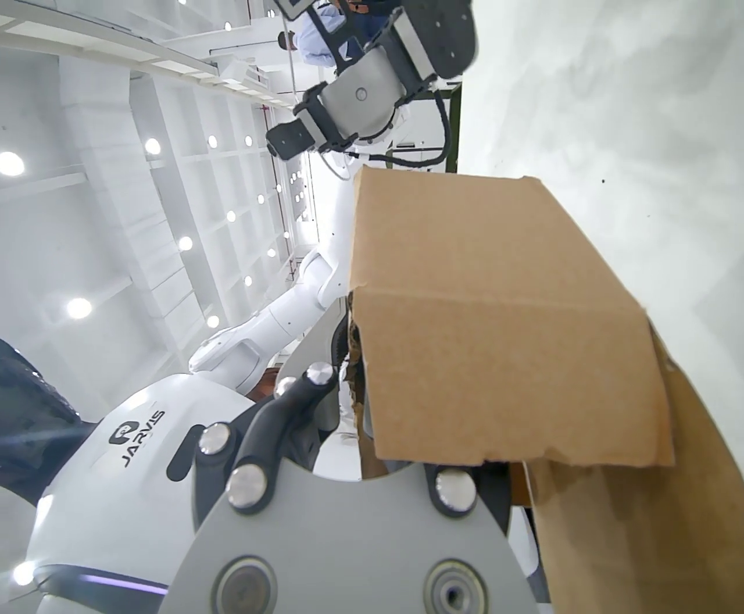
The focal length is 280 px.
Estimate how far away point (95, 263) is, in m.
3.56
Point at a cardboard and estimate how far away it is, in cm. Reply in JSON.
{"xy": [497, 327], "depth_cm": 6.2}
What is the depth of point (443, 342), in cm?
6.1
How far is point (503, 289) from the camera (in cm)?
6.9
